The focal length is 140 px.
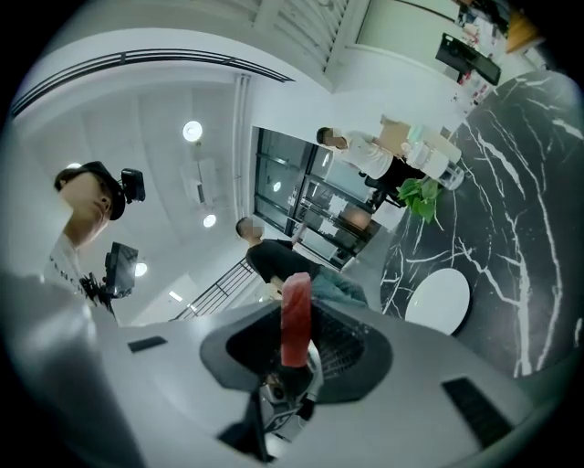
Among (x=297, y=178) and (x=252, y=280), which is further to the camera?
(x=252, y=280)

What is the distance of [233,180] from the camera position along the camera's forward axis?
4.275m

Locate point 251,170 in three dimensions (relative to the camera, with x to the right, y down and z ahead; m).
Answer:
(-1.525, -2.140, 4.375)

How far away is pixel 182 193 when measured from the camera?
331.8 cm

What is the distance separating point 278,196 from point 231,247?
10.177 feet

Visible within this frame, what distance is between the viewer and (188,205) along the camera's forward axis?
3687mm

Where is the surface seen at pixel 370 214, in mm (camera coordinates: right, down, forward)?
(1975, -490, 3363)

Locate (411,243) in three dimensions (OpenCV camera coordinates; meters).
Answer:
(0.408, 0.038, 0.406)

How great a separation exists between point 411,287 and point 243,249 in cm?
604.1

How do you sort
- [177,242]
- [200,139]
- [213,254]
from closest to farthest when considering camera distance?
[200,139], [177,242], [213,254]

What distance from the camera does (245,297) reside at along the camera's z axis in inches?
172.34

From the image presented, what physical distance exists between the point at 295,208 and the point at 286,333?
4.568 m

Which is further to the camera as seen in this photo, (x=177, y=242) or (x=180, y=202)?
(x=177, y=242)

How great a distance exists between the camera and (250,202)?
17.081 feet

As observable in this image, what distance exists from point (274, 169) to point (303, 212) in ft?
5.601

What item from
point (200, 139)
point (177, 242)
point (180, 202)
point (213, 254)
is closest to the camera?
point (200, 139)

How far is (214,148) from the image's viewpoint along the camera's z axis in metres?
3.366

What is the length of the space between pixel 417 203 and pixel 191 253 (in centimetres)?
620.8

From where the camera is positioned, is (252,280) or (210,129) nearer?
(210,129)

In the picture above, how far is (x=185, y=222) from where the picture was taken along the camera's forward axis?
3857 mm

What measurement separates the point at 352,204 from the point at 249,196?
3.643 meters

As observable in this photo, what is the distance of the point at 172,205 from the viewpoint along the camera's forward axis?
10.602ft

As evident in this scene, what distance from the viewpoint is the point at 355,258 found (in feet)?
13.646
